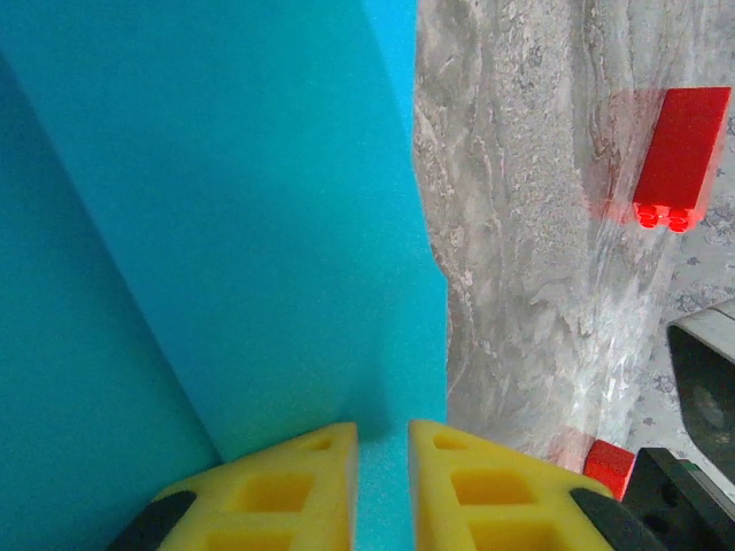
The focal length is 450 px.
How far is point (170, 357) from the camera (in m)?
0.060
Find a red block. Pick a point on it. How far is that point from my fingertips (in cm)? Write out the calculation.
Where the fingertips would meet: pixel (379, 445), depth ≈ 9.3 cm
Red block: pixel (687, 142), depth ≈ 26.1 cm
Forward = object depth − fingertip depth = 26.1 − 9.3 = 16.8 cm
Right of the fingertips ≈ 18.3 cm
Down from the fingertips ≈ -11.3 cm
Total distance = √(forward² + right² + down²) = √(16.8² + 18.3² + (-11.3)²) = 27.3 cm
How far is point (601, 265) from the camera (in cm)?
24.7
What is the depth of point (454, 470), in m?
0.069
